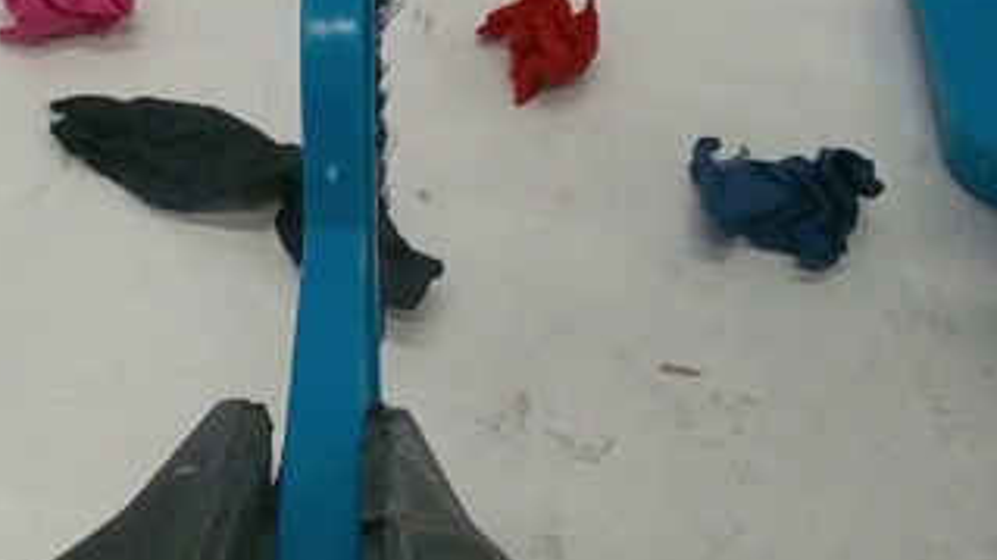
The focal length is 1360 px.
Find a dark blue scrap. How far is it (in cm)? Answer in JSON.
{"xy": [786, 204], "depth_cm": 42.3}
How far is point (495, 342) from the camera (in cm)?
41.0
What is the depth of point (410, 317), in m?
0.412
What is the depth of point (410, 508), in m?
0.106
